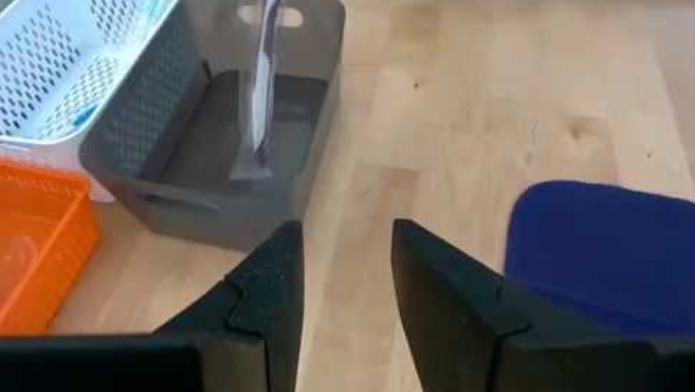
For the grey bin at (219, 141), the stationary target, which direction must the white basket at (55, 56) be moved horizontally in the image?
right

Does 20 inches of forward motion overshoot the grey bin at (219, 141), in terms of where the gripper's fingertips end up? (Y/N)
Y

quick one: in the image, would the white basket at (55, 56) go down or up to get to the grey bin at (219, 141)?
down

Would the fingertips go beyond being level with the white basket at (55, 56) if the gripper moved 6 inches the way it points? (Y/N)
N

